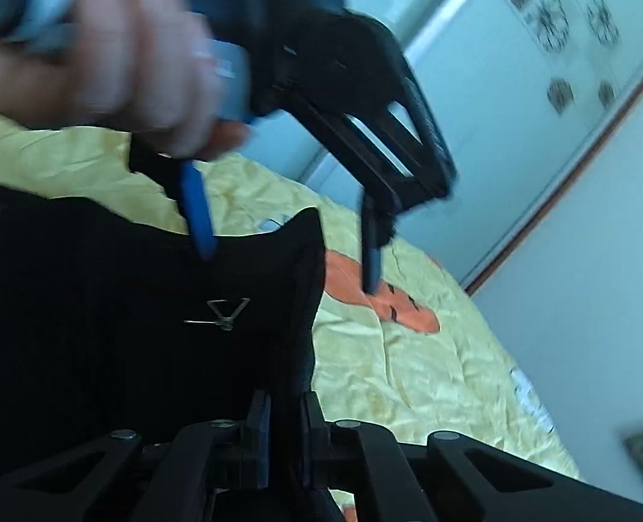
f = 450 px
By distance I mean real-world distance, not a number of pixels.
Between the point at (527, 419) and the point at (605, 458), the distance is 35.7 inches.
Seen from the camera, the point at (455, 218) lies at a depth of 51.1 inches.
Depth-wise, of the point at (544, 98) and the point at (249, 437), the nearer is the point at (249, 437).
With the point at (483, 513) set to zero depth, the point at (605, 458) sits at 38.7 inches.
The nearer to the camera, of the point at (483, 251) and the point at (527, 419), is the point at (527, 419).
